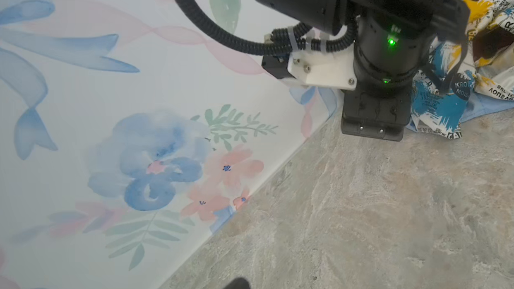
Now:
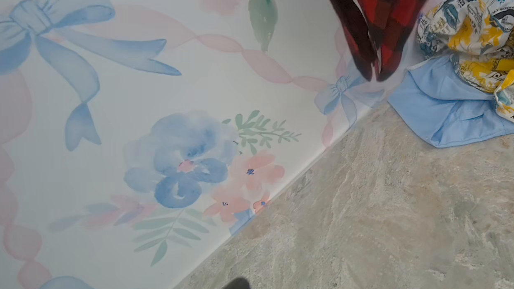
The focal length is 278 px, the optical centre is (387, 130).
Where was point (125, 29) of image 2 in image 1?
[69, 25]
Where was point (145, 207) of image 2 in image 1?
[115, 212]
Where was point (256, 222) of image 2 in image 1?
[236, 219]
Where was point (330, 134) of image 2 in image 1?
[309, 124]
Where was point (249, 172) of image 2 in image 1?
[226, 169]
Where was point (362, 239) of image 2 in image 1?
[342, 230]
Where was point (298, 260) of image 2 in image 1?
[278, 255]
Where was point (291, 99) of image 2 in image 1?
[264, 91]
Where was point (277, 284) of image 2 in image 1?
[258, 280]
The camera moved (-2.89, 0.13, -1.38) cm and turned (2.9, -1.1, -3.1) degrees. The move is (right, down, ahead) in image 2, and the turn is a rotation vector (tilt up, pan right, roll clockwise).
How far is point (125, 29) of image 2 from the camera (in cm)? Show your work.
Match in image 1: (69, 25)
Lens distortion: small, but non-square pixels can throw off triangulation
Depth ≈ 36.1 cm
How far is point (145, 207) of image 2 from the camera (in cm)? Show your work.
Match in image 1: (115, 212)
Lens distortion: small, but non-square pixels can throw off triangulation
Depth ≈ 43.1 cm
